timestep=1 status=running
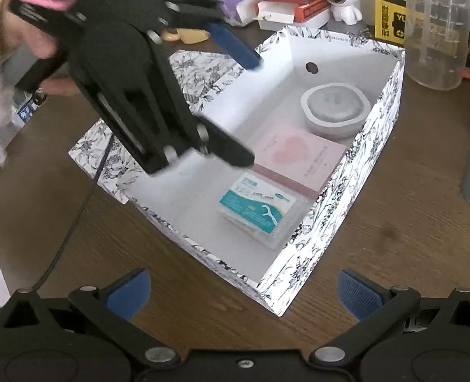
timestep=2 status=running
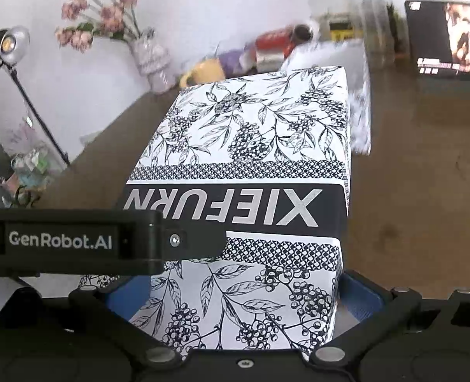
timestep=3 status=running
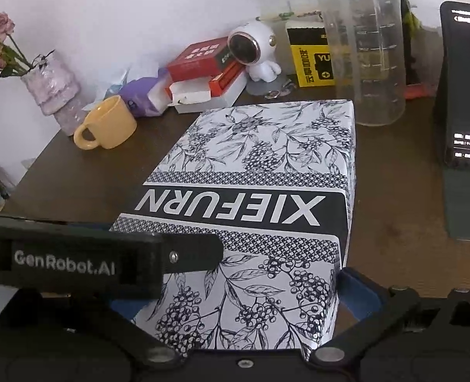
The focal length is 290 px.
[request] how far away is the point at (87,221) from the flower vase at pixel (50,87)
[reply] 14.2 inches.
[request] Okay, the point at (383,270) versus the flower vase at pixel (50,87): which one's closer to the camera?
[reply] The point at (383,270).
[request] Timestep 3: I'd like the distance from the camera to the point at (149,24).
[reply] 18.1 inches.
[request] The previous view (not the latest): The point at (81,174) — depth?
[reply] 25.7 inches.
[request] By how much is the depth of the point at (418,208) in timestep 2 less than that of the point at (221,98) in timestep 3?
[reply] 3.8 inches.
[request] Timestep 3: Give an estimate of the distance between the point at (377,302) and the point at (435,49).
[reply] 12.7 inches.
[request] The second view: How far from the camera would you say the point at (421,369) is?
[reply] 1.7 inches.
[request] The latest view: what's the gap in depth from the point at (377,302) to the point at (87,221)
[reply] 8.9 inches.
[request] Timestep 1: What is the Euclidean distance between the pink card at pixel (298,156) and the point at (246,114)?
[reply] 3.0 inches.
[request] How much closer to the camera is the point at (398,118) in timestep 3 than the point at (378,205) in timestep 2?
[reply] 2.1 inches.
